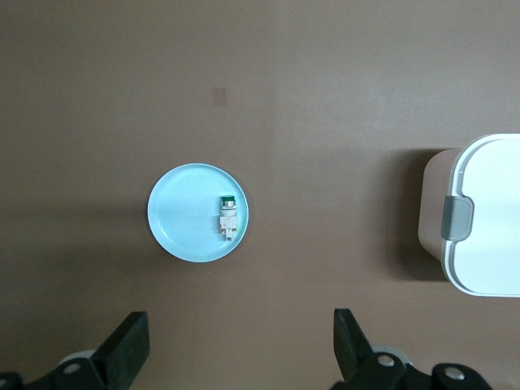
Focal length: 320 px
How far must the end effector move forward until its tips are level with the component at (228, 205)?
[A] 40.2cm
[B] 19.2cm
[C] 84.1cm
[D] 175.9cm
[A]
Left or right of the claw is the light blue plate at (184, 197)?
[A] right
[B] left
[B]
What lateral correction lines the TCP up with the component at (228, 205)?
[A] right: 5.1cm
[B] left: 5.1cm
[B]
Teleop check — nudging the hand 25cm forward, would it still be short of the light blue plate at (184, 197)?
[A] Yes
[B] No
[A]
